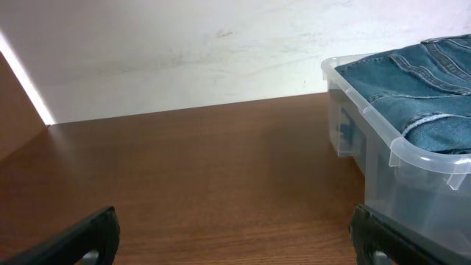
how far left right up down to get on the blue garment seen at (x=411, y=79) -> The horizontal and vertical correction to target the blue garment is 20.9 cm right and 0.5 cm up.
